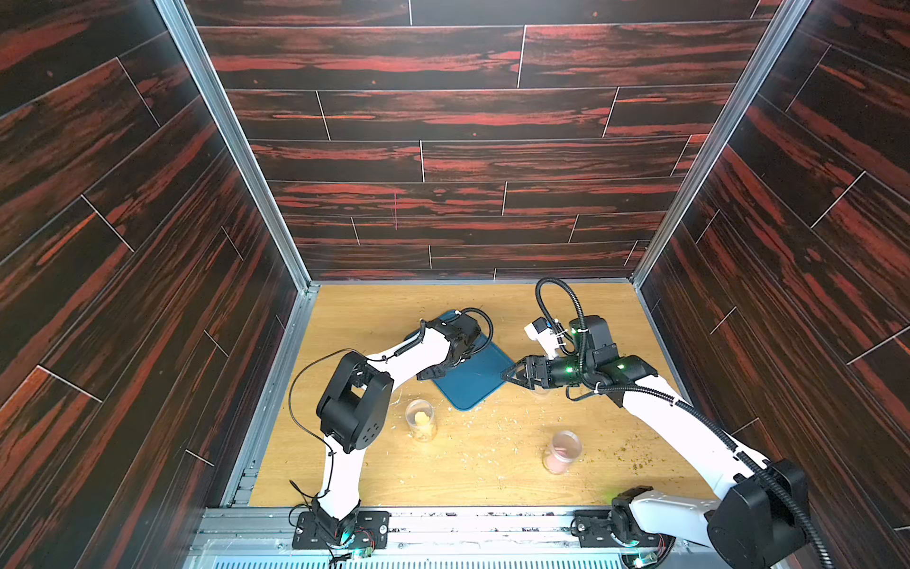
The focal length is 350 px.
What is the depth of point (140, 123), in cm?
60.6
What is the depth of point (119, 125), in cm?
57.7
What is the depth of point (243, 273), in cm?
92.4
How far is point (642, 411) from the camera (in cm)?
53.5
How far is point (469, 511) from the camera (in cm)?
78.4
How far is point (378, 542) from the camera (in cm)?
73.3
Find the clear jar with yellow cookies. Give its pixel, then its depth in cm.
(420, 415), 86.4 cm
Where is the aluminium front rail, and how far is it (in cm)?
(424, 537), 75.1 cm
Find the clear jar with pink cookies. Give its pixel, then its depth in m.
(559, 457), 0.755 m
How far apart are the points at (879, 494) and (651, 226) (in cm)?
77.4
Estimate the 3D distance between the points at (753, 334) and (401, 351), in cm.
77.3
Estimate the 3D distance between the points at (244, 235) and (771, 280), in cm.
124.1
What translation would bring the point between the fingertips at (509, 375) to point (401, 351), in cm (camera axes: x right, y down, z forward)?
-21.2, -7.1, -17.4
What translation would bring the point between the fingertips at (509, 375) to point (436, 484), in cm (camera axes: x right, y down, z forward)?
-16.3, 26.4, 5.1
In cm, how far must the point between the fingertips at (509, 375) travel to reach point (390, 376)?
32.2
